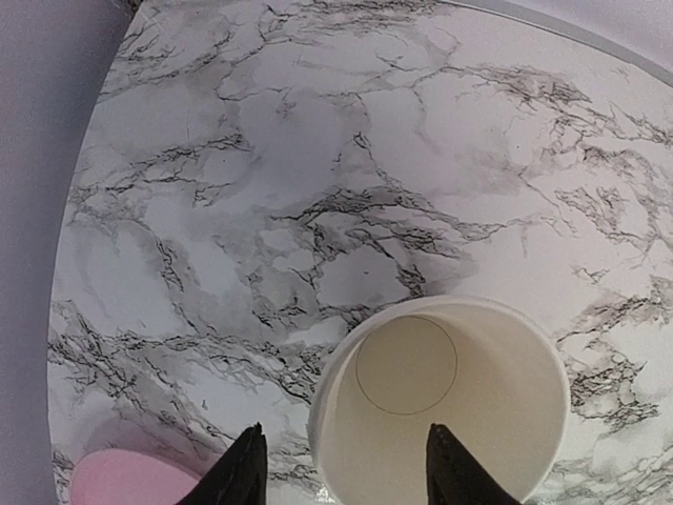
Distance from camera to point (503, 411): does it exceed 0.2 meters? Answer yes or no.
No.
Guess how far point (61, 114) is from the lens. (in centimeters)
24.5
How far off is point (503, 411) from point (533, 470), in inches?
1.5
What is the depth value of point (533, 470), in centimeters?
10.3
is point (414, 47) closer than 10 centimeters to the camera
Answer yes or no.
No.
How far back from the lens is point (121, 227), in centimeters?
24.3
